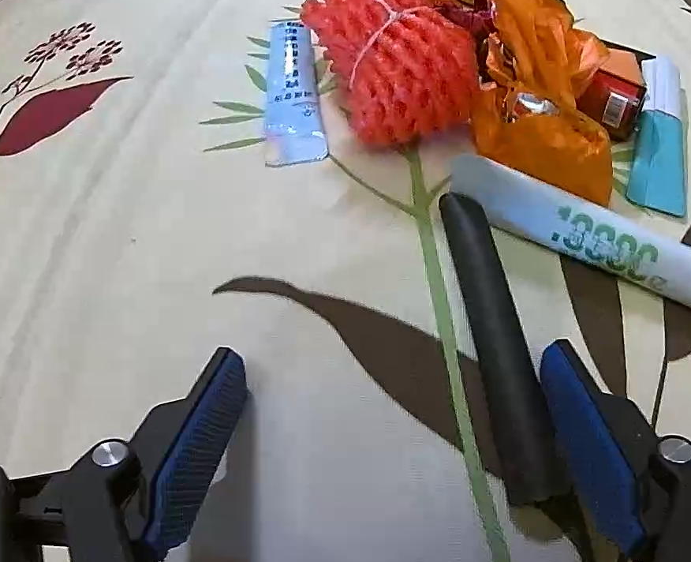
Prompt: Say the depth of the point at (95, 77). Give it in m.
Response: Close to 0.229 m.

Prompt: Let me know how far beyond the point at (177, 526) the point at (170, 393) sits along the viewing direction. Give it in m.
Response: About 0.049 m.

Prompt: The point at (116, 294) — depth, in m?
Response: Maybe 0.144 m.

